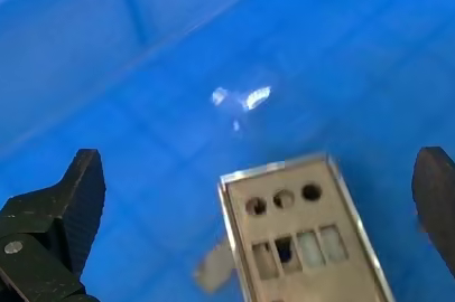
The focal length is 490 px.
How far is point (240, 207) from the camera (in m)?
0.181
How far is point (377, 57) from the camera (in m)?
0.242
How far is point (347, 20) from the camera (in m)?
0.258
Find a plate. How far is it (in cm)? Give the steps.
Position in the image: (313, 270)
Edges: (243, 289), (375, 255)
Size in pixels = sqrt((375 - 243)^2 + (289 - 255)^2) = 136 px
True size ≈ 4.6 cm
Depth = focal length * true size / size in pixels = 490 * 4.6 / 136 = 16.6 cm
